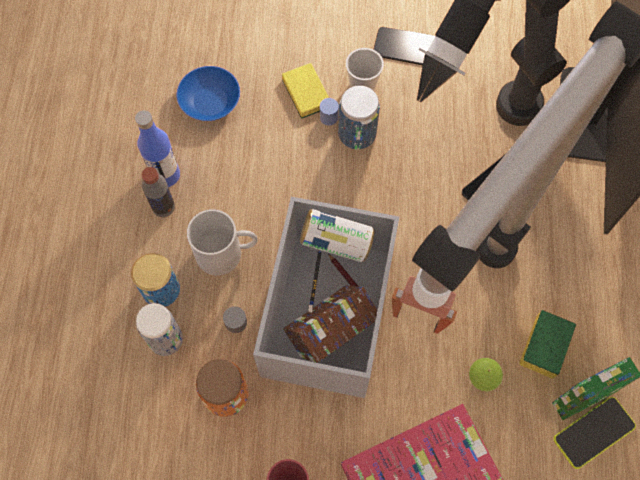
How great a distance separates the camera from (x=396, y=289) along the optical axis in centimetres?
123.2

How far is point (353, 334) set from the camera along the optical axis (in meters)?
1.459

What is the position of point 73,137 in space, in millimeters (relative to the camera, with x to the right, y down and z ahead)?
(-519, -216, 1749)

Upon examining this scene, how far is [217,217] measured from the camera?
62.50 inches

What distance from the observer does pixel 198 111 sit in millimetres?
1767

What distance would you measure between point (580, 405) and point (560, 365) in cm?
12.3

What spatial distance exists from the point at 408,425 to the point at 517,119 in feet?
2.213

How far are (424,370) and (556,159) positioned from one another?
487mm

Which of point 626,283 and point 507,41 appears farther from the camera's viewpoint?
point 507,41

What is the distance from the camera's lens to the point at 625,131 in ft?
5.036

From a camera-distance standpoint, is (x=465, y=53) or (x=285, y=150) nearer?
(x=465, y=53)

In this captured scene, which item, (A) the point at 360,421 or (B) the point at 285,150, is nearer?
(A) the point at 360,421

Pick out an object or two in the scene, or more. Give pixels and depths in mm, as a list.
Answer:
- cup [364,68]: 1780 mm
- can [337,235]: 1460 mm

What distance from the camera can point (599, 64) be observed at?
1.055m

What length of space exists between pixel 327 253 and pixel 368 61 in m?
0.429

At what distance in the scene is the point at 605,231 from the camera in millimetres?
1571

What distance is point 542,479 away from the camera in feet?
4.883

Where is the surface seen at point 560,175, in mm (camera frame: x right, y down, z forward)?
(496, -133, 1714)
